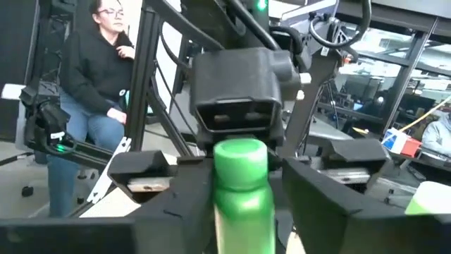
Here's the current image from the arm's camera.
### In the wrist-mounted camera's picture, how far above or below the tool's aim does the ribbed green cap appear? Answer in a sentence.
To line the gripper up with the ribbed green cap in its own frame, it must move 1.3 cm up.

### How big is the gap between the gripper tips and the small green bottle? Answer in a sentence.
The distance separating the small green bottle from the fingertips is 1.8 cm.

